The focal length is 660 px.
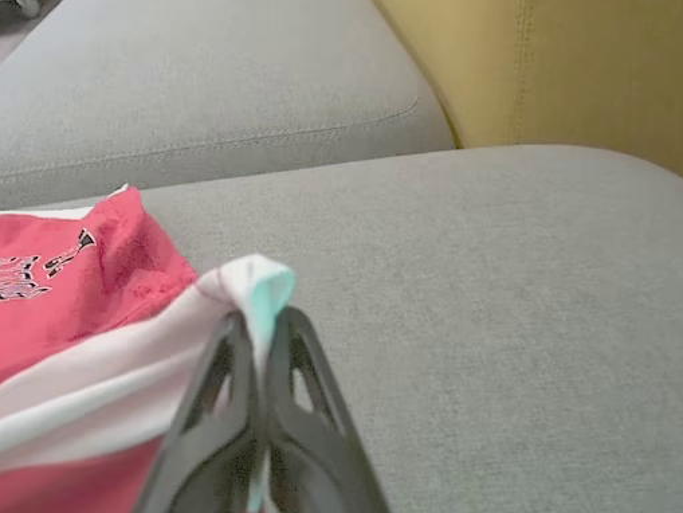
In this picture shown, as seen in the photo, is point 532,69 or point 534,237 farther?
point 532,69

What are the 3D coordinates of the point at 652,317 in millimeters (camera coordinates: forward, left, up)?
(316, -139, -28)

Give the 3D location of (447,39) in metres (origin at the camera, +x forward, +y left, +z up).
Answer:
(0.698, -0.106, 0.220)

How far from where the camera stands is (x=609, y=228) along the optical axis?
38.4 cm

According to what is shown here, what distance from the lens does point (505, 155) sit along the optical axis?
48.7cm

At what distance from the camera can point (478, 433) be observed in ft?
0.851

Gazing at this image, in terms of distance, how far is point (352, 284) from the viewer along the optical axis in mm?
341

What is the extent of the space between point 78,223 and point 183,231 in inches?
2.46

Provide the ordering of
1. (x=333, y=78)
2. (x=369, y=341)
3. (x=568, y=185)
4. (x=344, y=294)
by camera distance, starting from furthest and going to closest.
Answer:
(x=333, y=78) > (x=568, y=185) > (x=344, y=294) > (x=369, y=341)

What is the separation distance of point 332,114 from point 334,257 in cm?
31.3

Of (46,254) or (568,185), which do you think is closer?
(46,254)

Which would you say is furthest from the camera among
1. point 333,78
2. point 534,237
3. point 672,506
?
point 333,78

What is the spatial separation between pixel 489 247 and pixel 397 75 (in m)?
0.382

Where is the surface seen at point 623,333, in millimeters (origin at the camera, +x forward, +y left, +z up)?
(306, -123, -34)

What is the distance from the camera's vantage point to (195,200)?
1.423 ft

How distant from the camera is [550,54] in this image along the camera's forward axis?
0.570 m

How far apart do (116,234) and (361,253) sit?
0.437 ft

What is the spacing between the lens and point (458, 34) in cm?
66.3

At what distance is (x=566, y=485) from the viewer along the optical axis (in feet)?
0.790

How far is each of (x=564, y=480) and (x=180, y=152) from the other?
0.477 metres

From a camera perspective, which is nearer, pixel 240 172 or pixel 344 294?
pixel 344 294

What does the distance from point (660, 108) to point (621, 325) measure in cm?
34.4

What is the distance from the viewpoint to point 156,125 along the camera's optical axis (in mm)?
634
